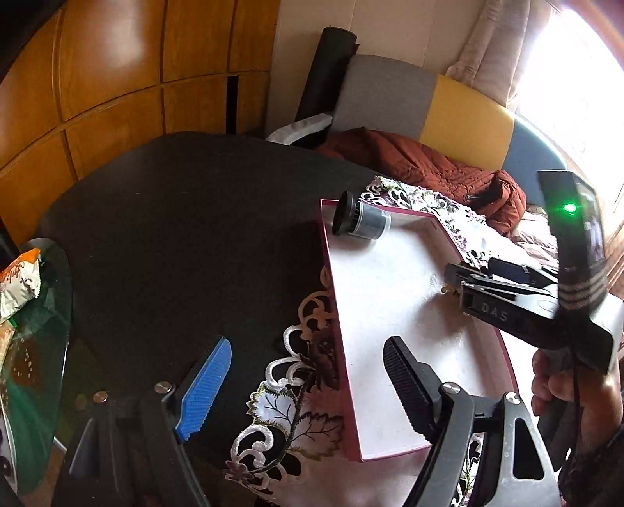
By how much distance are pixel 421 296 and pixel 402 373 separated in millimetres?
194

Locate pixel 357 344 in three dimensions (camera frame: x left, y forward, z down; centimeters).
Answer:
(-4.6, 21.2, 6.6)

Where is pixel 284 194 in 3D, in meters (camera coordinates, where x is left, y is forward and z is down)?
(0.036, 0.367, -0.124)

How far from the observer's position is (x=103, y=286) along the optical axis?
0.691 feet

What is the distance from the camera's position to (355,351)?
0.21 meters

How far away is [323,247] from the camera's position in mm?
270

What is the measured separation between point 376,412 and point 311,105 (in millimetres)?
1181

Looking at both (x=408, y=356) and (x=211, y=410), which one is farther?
(x=211, y=410)

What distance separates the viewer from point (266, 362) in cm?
19.3

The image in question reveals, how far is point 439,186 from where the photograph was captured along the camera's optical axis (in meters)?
0.59

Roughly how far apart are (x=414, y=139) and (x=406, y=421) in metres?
0.98

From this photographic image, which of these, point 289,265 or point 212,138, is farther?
point 212,138

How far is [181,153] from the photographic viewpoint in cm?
45.1

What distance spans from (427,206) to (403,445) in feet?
1.29

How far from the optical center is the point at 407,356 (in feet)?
0.30

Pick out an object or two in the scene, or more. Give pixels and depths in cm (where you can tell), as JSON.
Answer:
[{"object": "cylinder", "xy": [361, 220], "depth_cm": 27.9}, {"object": "snack bag", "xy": [18, 284]}, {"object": "dark round table", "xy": [175, 215], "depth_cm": 30.6}]

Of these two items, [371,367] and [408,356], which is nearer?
[408,356]

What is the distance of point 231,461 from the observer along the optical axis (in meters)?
0.14
